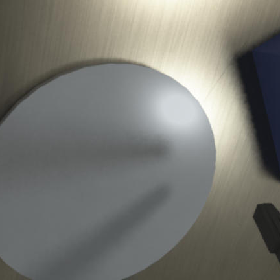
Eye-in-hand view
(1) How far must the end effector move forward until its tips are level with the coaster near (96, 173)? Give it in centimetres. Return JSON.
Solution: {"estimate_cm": 1.7}
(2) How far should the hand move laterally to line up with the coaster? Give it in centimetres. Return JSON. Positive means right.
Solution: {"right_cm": -0.3}
